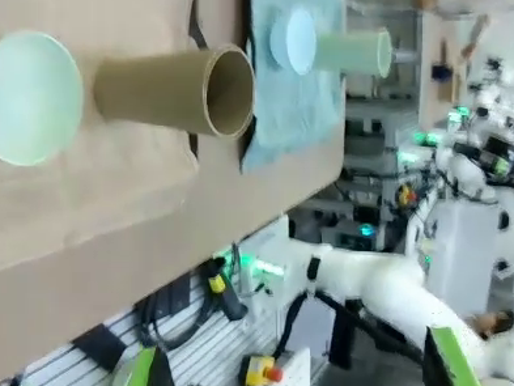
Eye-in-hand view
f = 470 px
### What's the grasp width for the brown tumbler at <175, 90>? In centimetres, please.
around 7.6cm

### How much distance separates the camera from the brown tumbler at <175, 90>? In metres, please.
around 0.447m

